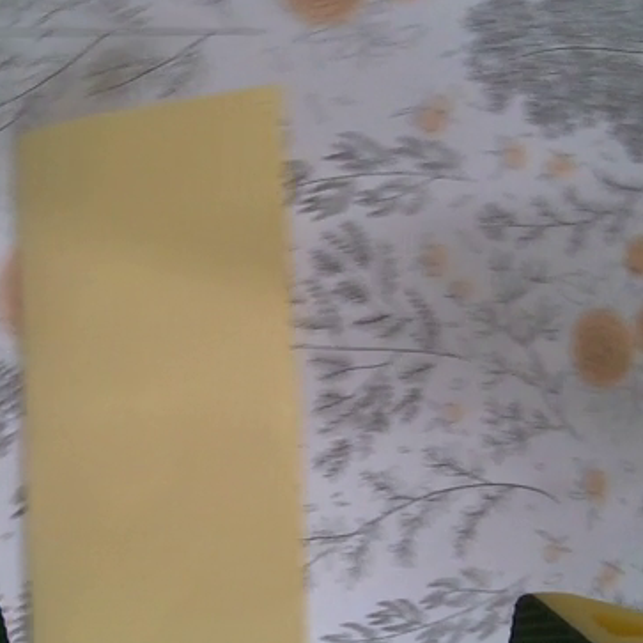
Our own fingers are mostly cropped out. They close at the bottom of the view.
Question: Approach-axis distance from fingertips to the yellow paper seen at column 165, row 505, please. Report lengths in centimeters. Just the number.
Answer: 10.5

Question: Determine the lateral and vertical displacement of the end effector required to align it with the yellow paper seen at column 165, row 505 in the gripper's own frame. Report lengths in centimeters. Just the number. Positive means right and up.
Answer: [-2.7, -5.9]

